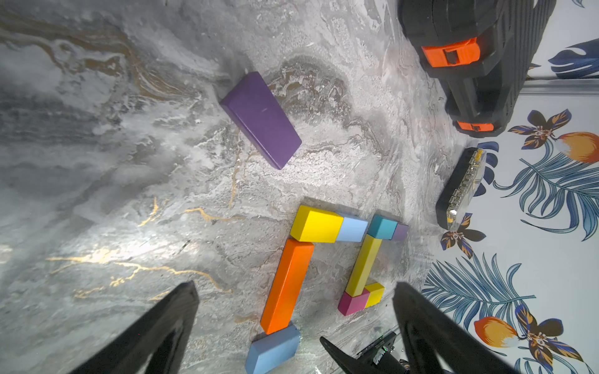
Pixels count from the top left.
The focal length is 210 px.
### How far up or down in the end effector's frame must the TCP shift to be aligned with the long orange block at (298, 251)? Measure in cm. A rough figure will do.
Down: 6 cm

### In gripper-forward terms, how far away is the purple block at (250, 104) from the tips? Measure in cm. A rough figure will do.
7 cm

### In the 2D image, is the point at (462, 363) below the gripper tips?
Yes

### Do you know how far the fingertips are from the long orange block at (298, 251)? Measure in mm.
107 mm

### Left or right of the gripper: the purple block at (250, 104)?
Left

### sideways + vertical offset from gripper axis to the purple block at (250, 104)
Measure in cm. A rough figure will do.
Left: 3 cm, then up: 7 cm

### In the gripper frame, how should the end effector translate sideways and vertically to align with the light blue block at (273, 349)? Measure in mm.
Left: 23 mm, then down: 165 mm

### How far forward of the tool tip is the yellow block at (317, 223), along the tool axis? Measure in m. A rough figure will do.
0.10 m

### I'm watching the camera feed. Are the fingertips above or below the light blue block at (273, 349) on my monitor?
Above

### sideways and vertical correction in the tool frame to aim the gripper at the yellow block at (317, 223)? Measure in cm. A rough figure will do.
Right: 2 cm, then down: 4 cm

